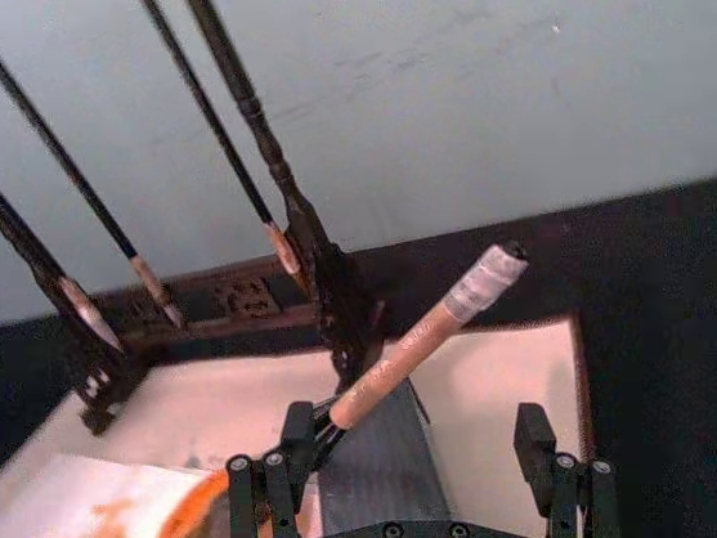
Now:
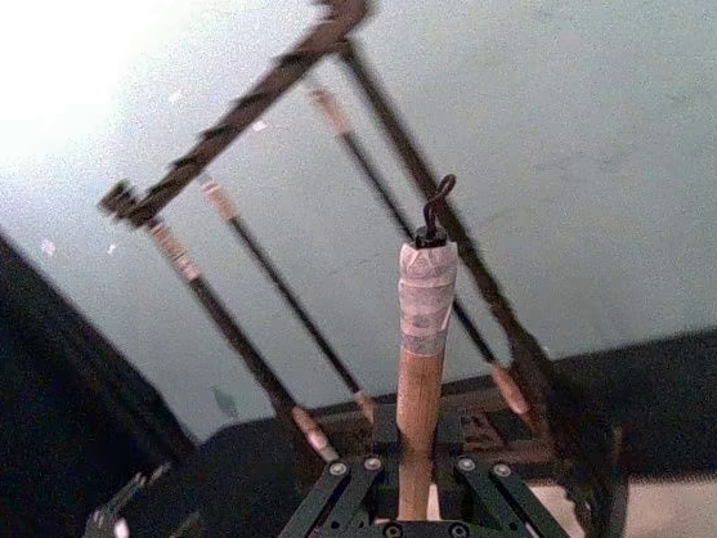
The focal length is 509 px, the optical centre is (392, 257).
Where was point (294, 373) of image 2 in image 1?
[73, 266]
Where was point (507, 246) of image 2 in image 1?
[307, 140]
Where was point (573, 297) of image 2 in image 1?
[362, 195]
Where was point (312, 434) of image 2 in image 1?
[82, 307]
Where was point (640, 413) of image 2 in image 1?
[403, 293]
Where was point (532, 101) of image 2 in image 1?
out of view
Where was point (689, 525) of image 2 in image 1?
[421, 368]
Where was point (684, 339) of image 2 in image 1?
[447, 237]
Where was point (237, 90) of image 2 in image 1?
out of view
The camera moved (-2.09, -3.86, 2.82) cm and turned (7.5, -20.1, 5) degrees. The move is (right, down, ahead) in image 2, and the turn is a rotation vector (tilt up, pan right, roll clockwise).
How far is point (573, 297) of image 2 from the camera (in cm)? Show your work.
Same point in image 1: (362, 195)
Lens distortion: small
Corrected for the turn = (362, 195) rotated by (-7.5, 20.1, -5) degrees = (542, 256)
Shift in y = 256 - 297 = -41 px
Pixels from centre = 256 - 257 = -1 px
Depth = (focal length * move down - pixels from centre * move ahead) / shift = (509 * (-3.86) - (-1) * 2.82) / (-41) = (-1964.74 - (-2.82)) / (-41) = -1961.92 / (-41) = 47.9 cm
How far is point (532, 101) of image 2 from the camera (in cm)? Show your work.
Same point in image 1: out of view, so can't triangulate
Depth by eye ≈ 39.7 cm
